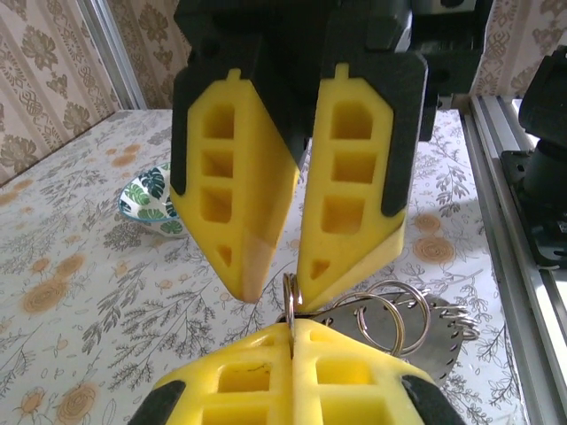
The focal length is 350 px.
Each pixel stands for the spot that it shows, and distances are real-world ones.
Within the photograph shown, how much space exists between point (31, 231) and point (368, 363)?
1.692 feet

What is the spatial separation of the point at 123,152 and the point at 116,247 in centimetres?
26.1

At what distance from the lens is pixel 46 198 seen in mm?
508

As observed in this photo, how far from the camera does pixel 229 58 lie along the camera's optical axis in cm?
10.1

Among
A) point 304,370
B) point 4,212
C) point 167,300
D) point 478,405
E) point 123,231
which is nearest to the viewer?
point 304,370

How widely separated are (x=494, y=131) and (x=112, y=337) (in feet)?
1.830

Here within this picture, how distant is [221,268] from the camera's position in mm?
98

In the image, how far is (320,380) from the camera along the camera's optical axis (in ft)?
0.241

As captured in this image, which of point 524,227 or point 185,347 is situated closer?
point 185,347

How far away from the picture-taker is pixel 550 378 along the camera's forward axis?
0.789 feet

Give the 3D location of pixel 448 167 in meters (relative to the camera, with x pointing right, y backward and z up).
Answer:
(0.213, -0.451, 0.059)

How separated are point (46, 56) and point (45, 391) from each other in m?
0.611

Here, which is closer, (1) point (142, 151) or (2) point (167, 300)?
(2) point (167, 300)

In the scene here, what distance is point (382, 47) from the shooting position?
0.085m

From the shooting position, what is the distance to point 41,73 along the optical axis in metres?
0.619

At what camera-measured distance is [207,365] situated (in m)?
0.069

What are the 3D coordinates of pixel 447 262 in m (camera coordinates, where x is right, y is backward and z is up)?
(0.154, -0.327, -0.047)
